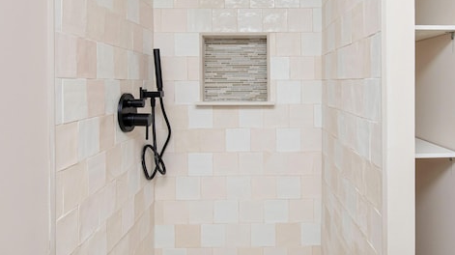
How long would a straight line from the spot at pixel <175, 12> to the shower hose located at <154, 147> be? Round it. 61 centimetres
Taking depth into account, what's the distance between the spot at pixel <296, 158> and the spot at pixel <313, 3>? Round it. 71 centimetres
The shower hose located at <154, 147> is how far from the camera? Round it. 175 centimetres
What's the camera depth reading for the spot at pixel <277, 66>? Round it. 196 centimetres
What's the depth of the spot at pixel <175, 12> in this frame? Round it. 195 centimetres
